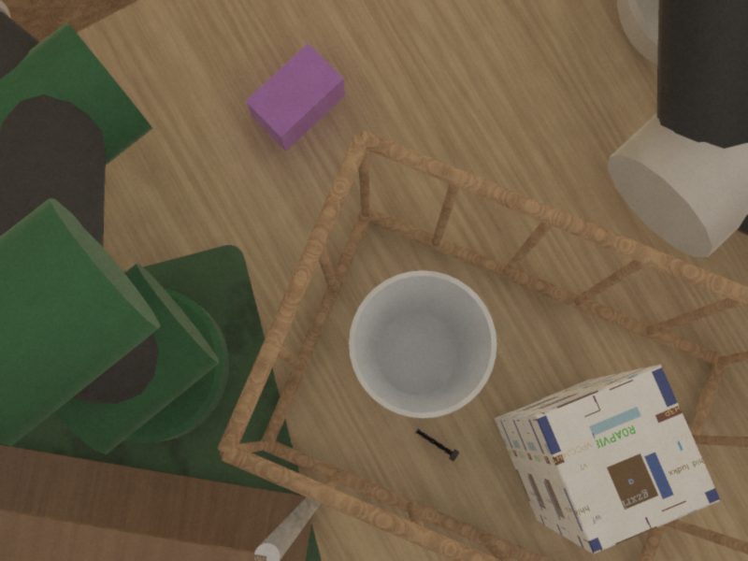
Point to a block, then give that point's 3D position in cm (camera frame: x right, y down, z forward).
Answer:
(296, 96), at (-5.1, -12.1, 69.9)

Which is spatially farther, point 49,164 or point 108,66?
point 108,66

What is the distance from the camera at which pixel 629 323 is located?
0.702 metres

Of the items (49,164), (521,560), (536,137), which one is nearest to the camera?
(49,164)

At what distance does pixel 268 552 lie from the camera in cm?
38.7

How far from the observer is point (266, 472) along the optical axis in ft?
1.647

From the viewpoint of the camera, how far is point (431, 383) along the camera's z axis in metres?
0.703

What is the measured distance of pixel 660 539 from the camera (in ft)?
2.249

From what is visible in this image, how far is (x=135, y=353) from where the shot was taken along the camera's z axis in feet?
1.779

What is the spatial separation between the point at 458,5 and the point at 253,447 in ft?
1.134

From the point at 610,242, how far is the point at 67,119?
0.290m

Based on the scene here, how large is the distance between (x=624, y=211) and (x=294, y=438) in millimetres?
270

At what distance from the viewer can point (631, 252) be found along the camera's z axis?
1.694 ft

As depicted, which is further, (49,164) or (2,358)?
(49,164)

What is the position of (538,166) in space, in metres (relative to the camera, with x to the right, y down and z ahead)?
(0.112, -0.078, 0.729)

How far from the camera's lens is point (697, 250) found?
24.80 inches

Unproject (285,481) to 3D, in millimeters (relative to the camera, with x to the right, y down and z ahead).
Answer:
(-42, 94, 501)

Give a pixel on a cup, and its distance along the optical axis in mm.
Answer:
[423,344], 707 mm

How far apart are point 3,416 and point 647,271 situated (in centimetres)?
43.9
